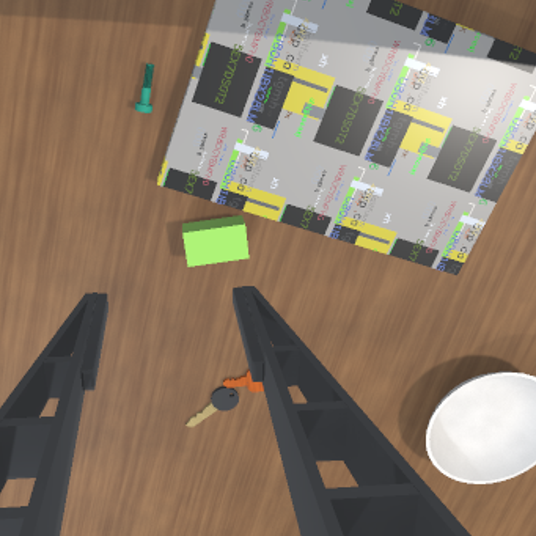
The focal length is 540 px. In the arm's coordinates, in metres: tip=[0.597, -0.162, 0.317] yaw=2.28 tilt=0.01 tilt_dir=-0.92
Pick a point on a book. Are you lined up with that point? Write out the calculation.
Book: at (352, 113)
Spot straight below the gripper: (167, 112)
Offset right in the picture ~ 0.122 m
Offset up in the picture ~ -0.002 m
Picture right, in the arm's axes = (cos(yaw), sin(yaw)) = (cos(2.28), sin(2.28)) = (-0.651, 0.759)
Picture up, in the arm's axes = (-sin(yaw), cos(yaw)) = (-0.759, -0.651)
Move = offset right * picture right + offset up * picture up = 0.122 * (-0.651, 0.759) + (-0.002) * (-0.759, -0.651) = (-0.078, 0.094) m
Target = tip + move = (0.597, -0.162) + (-0.078, 0.094) = (0.519, -0.068) m
Length of the move = sqrt((-0.078)**2 + 0.094**2) = 0.122 m
Lined up (within 0.02 m)? 0.122 >= 0.02, so no
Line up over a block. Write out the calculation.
Block: at (216, 241)
Spot straight below the gripper: (167, 112)
Offset right in the picture ~ 0.032 m
Offset up in the picture ~ -0.088 m
Picture right, in the arm's axes = (cos(yaw), sin(yaw)) = (cos(2.28), sin(2.28)) = (-0.651, 0.759)
Picture up, in the arm's axes = (-sin(yaw), cos(yaw)) = (-0.759, -0.651)
Move = offset right * picture right + offset up * picture up = 0.032 * (-0.651, 0.759) + (-0.088) * (-0.759, -0.651) = (0.046, 0.082) m
Target = tip + move = (0.597, -0.162) + (0.046, 0.082) = (0.643, -0.080) m
Length of the move = sqrt(0.046**2 + 0.082**2) = 0.094 m
Lined up already (within 0.02 m)? 0.094 >= 0.02, so no
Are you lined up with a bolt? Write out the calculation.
Bolt: at (145, 90)
Spot straight below the gripper: (167, 112)
Offset right in the picture ~ -0.013 m
Offset up in the picture ~ 0.016 m
Picture right, in the arm's axes = (cos(yaw), sin(yaw)) = (cos(2.28), sin(2.28)) = (-0.651, 0.759)
Picture up, in the arm's axes = (-sin(yaw), cos(yaw)) = (-0.759, -0.651)
Move = offset right * picture right + offset up * picture up = -0.013 * (-0.651, 0.759) + 0.016 * (-0.759, -0.651) = (-0.004, -0.020) m
Target = tip + move = (0.597, -0.162) + (-0.004, -0.020) = (0.593, -0.182) m
Length of the move = sqrt((-0.004)**2 + (-0.020)**2) = 0.02040 m
Lined up (within 0.02 m)? 0.02040 >= 0.02, so no
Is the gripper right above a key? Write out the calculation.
Key: at (244, 382)
Spot straight below the gripper: (167, 112)
Offset right in the picture ~ 0.055 m
Offset up in the picture ~ -0.218 m
Picture right, in the arm's axes = (cos(yaw), sin(yaw)) = (cos(2.28), sin(2.28)) = (-0.651, 0.759)
Picture up, in the arm's axes = (-sin(yaw), cos(yaw)) = (-0.759, -0.651)
Move = offset right * picture right + offset up * picture up = 0.055 * (-0.651, 0.759) + (-0.218) * (-0.759, -0.651) = (0.130, 0.184) m
Target = tip + move = (0.597, -0.162) + (0.130, 0.184) = (0.727, 0.022) m
Length of the move = sqrt(0.130**2 + 0.184**2) = 0.225 m
Lined up (within 0.02 m)? 0.225 >= 0.02, so no
